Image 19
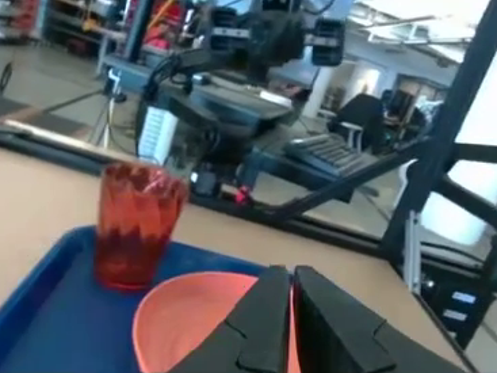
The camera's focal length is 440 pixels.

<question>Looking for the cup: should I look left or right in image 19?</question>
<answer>Left.</answer>
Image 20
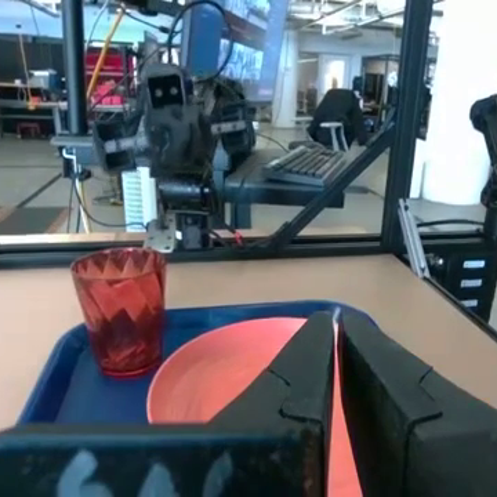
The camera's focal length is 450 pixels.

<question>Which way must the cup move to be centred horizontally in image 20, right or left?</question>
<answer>Right.</answer>
